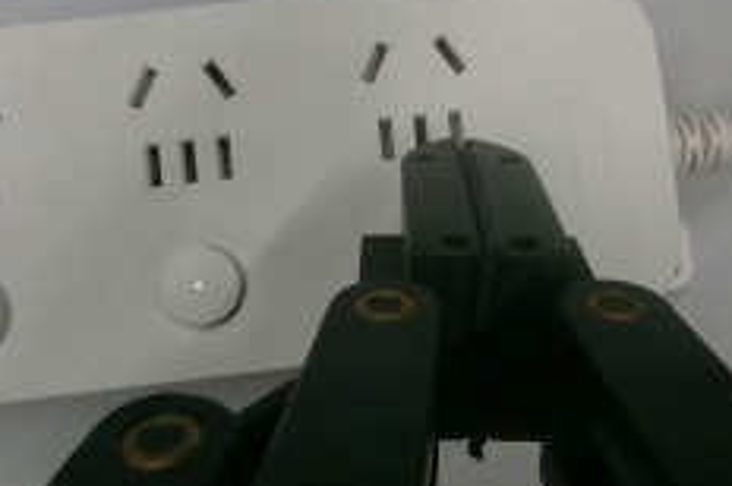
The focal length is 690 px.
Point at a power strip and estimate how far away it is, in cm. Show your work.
Pixel: (67, 206)
Edge pixels: (178, 9), (218, 373)
Apparent span = sqrt((218 - 178)^2 + (373 - 9)^2) = 366 px
Physical span: about 6.7 cm
Depth = focal length * physical span / apparent span = 690 * 6.7 / 366 = 12.6 cm
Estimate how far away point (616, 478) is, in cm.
6.2
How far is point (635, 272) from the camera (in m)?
0.127
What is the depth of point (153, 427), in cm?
6.0
